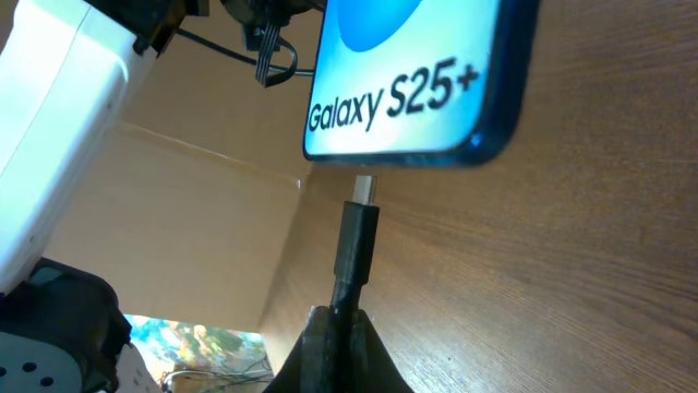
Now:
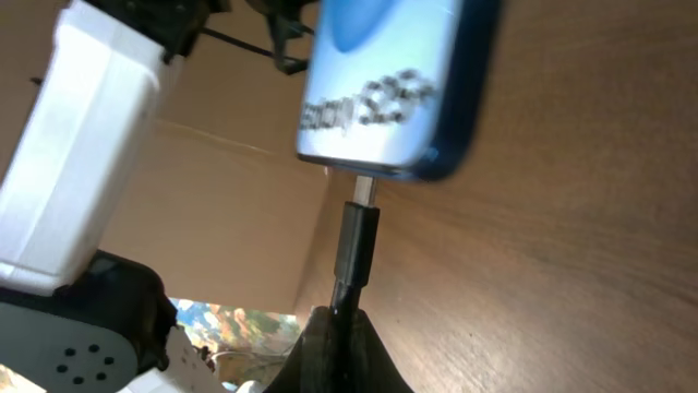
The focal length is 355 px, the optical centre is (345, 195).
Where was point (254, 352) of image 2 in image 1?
[214, 371]
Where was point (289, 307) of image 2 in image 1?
[254, 325]
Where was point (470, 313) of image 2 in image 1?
[449, 336]
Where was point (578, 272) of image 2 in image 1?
[562, 295]
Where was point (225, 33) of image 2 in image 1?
[201, 36]
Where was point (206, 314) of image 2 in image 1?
[163, 331]
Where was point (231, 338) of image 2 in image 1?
[189, 357]
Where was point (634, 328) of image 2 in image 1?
[621, 354]
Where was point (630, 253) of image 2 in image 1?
[616, 277]
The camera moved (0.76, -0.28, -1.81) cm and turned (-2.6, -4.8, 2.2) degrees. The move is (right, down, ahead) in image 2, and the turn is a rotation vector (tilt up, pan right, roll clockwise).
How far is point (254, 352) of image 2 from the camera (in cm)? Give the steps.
In image 1: (214, 371)
Lens distortion: small
With the camera's turn undone = (214, 371) rotated by (2.6, 4.8, -2.2) degrees = (255, 351)
Shift in x = 255 - 254 = 1 px, too small to triangulate
Estimated depth ≈ 277.7 cm
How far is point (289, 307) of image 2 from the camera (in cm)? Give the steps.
In image 1: (254, 325)
Lens distortion: small
With the camera's turn undone = (254, 325) rotated by (2.6, 4.8, -2.2) degrees = (291, 308)
Shift in x = 291 - 289 = 2 px, too small to triangulate
Estimated depth ≈ 96.8 cm
